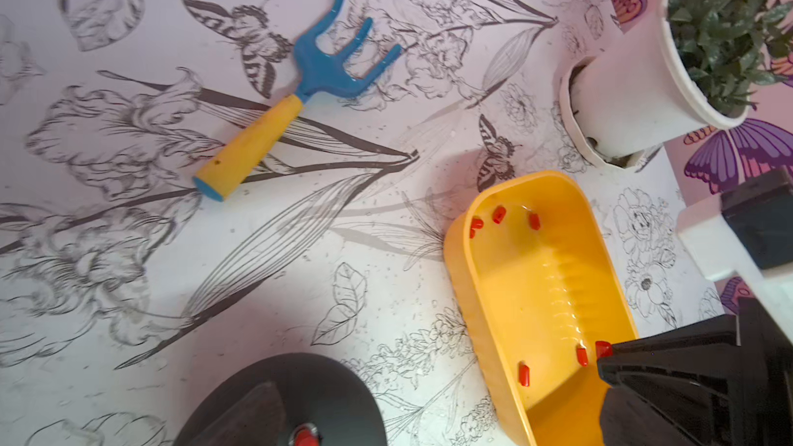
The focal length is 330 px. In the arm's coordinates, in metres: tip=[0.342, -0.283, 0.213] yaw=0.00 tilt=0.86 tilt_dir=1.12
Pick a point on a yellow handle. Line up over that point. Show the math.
Yellow handle: at (252, 146)
Spot straight below the gripper: (329, 351)
Offset right in the picture ≈ -0.075 m
Offset up in the picture ≈ 0.144 m
Picture right, in the arm's axes = (cos(yaw), sin(yaw)) = (cos(0.00), sin(0.00)) = (1.000, 0.000)
Picture up, in the arm's axes = (-sin(yaw), cos(yaw)) = (0.000, 1.000)
Move = offset right × picture right + offset up × picture up = -0.075 × (1.000, 0.000) + 0.144 × (0.000, 1.000) = (-0.075, 0.144) m
Goal = tip + move = (0.342, -0.283) + (-0.075, 0.144) = (0.267, -0.139) m
Length of the move = √((-0.075)² + 0.144²) = 0.162 m
Already lined up (within 0.02 m)? 0.162 ≥ 0.02, so no
